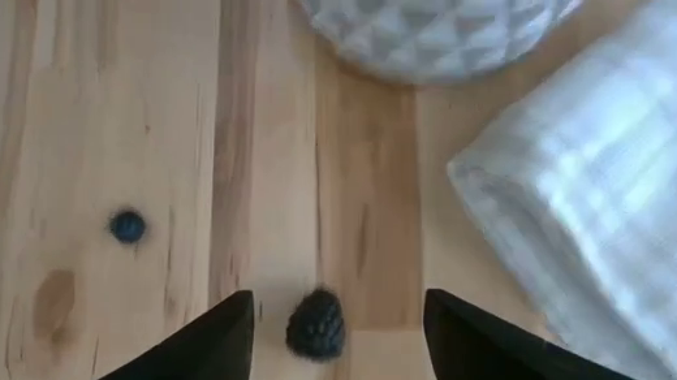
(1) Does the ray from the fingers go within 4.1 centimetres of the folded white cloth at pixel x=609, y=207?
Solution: No
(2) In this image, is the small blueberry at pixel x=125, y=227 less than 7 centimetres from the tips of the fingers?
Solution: No
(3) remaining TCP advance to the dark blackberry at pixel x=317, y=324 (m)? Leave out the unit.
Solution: 0.037
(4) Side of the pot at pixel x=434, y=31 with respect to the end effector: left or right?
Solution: right
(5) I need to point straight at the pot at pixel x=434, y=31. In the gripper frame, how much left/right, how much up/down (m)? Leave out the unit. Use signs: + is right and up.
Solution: 0.033, 0.070
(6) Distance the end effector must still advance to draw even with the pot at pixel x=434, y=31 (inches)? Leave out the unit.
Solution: 2.5
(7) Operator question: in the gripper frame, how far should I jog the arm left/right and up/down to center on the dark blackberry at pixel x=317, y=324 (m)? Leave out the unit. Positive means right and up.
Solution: -0.006, -0.029
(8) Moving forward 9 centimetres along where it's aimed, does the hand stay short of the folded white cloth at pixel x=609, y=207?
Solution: No
